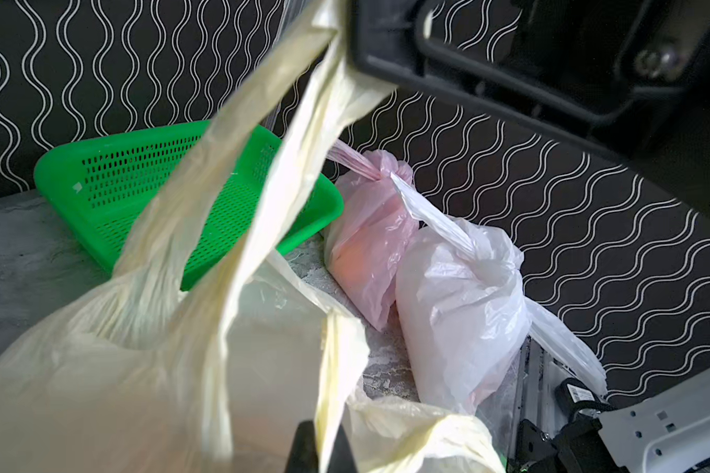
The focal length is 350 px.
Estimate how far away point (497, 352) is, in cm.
42.2
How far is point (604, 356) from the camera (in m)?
0.653
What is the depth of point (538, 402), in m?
0.601
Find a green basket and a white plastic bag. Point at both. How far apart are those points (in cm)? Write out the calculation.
Green basket: pixel (99, 179), depth ≈ 46.7 cm
White plastic bag: pixel (461, 303), depth ≈ 44.0 cm
Gap in the image plane ≈ 49.5 cm
Depth gap = 46.7 - 44.0 = 2.7 cm
Straight-line distance = √(gap in the image plane² + depth gap²) = √(49.5² + 2.7²) = 49.6 cm
